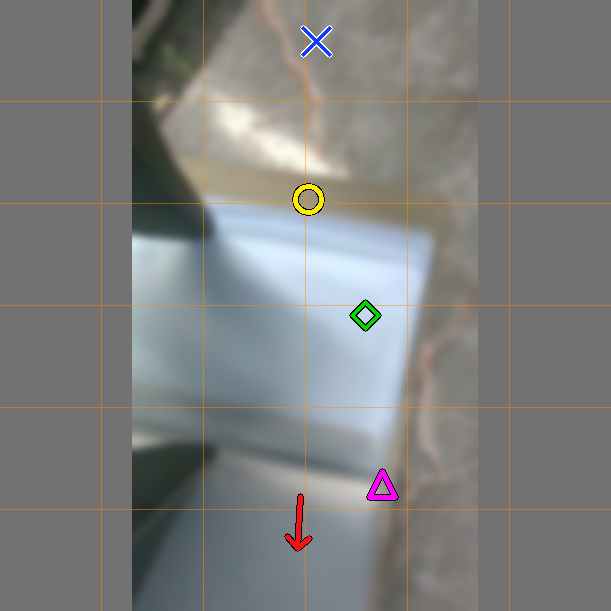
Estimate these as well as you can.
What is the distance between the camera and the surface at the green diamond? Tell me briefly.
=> About 0.145m.
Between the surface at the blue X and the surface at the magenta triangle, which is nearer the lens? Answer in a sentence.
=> The surface at the magenta triangle is in front.
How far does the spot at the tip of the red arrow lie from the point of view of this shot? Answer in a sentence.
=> Its depth is about 0.128m.
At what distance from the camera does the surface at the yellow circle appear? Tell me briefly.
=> Roughly 0.158m.
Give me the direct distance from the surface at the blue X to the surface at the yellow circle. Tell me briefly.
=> Somewhere around 0.050m.
